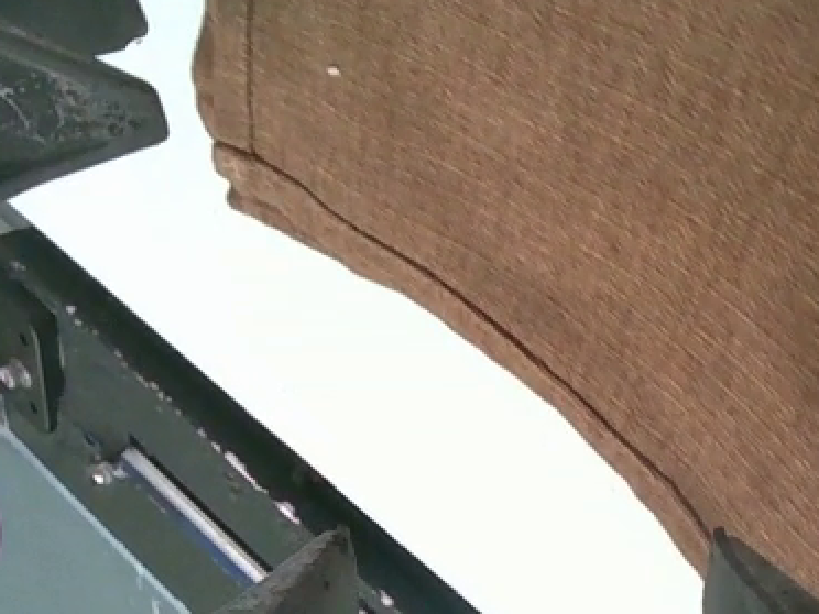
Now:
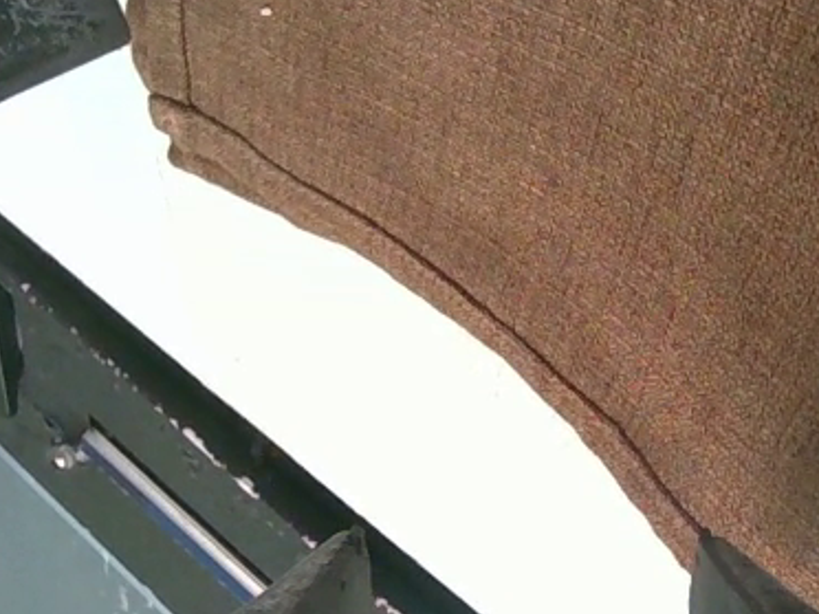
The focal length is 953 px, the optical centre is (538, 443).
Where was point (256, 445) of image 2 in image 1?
[298, 471]
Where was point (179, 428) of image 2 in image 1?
[220, 451]
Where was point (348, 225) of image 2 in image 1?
[407, 275]
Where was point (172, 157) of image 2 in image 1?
[232, 200]
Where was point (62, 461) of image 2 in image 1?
[101, 477]
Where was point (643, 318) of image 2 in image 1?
[699, 381]
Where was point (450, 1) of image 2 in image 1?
[519, 74]
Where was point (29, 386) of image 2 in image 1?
[70, 404]
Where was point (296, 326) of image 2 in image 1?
[346, 364]
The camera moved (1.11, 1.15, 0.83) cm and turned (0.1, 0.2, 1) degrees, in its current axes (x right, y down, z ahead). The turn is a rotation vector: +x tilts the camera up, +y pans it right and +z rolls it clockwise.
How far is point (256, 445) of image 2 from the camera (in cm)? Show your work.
In image 1: (298, 471)
Lens distortion: small
Corrected for the turn = (298, 471) rotated by (-0.1, -0.2, -1) degrees = (295, 477)
Parallax in x = 295 - 256 = 39 px
Pixels from centre = 295 - 538 = -243 px
Depth = (focal length × move right - pixels from centre × move ahead) / parallax = (953 × 1.11 - (-243) × 0.83) / 39 = (1057.83 - (-201.69)) / 39 = 1259.52 / 39 = 32.3 cm
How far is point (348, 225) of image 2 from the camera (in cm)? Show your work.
In image 1: (407, 275)
Lens distortion: small
Corrected for the turn = (407, 275) rotated by (-0.1, -0.2, -1) degrees = (401, 279)
Parallax in y = 279 - 225 = 54 px
Pixels from centre = 279 - 443 = -164 px
Depth = (focal length × move down - pixels from centre × move ahead) / parallax = (953 × 1.15 - (-164) × 0.83) / 54 = (1095.95 - (-136.12)) / 54 = 1232.07 / 54 = 22.8 cm
